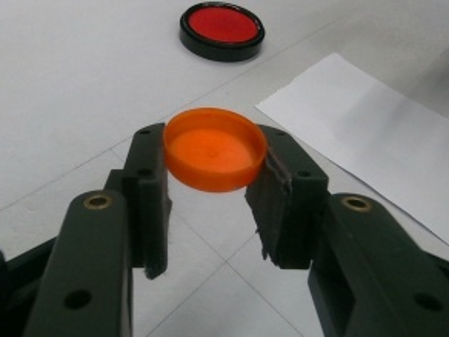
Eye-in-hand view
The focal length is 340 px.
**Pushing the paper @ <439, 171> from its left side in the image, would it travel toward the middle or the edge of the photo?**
the edge

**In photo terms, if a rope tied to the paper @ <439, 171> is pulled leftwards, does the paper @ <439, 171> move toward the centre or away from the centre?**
toward the centre

